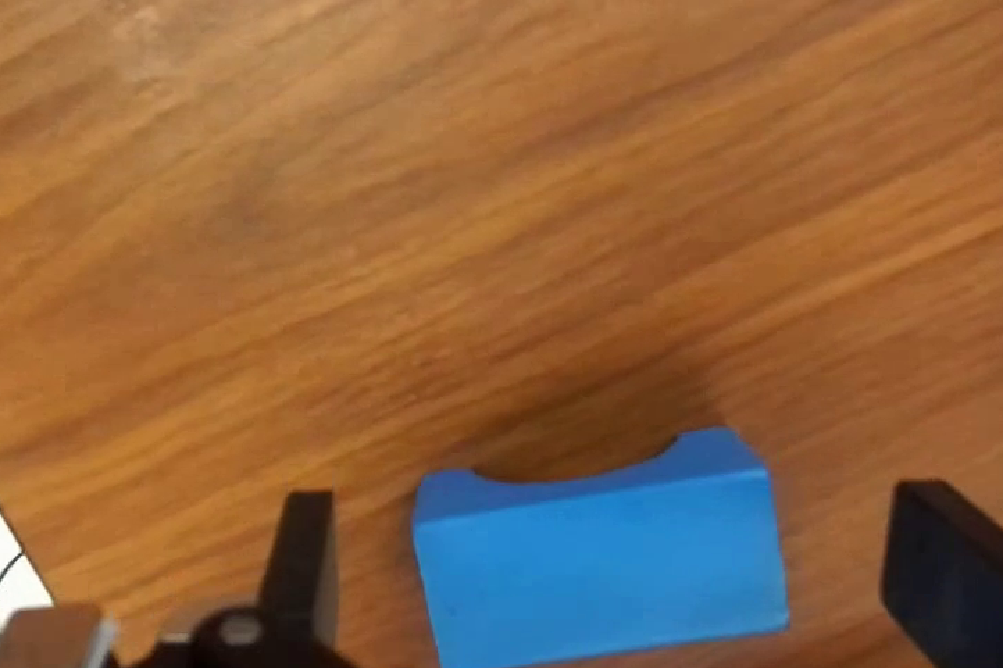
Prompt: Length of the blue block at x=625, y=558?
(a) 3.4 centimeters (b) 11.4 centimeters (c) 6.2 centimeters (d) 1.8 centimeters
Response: c

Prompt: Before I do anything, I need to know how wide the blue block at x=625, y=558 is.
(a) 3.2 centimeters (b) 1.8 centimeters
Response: a

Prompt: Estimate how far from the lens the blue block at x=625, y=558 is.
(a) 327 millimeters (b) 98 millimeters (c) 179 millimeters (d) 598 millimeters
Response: c

